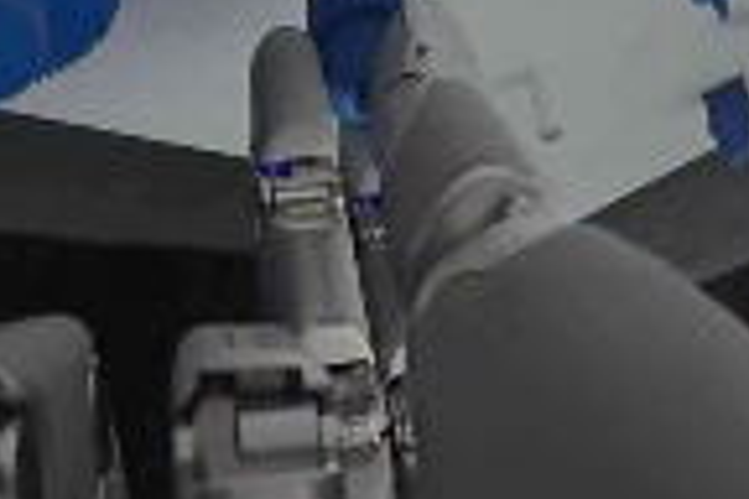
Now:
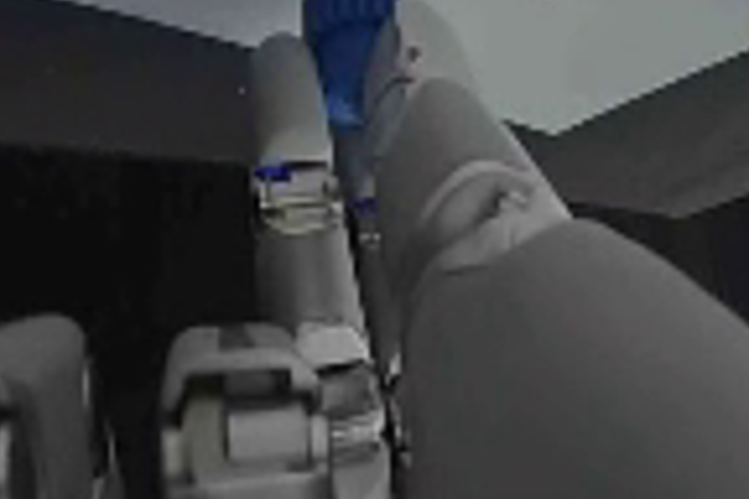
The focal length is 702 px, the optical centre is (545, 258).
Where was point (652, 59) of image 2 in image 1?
[629, 172]
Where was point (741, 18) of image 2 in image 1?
[692, 134]
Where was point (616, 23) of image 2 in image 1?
[593, 151]
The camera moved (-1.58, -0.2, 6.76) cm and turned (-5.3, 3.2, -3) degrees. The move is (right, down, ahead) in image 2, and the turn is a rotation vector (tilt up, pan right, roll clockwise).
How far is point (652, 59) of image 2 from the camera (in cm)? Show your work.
Match in image 1: (629, 172)
Lens distortion: too large to triangulate
Depth ~ 24.6 cm
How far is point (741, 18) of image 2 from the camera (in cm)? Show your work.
Match in image 1: (692, 134)
Lens distortion: too large to triangulate
Depth ~ 22.8 cm
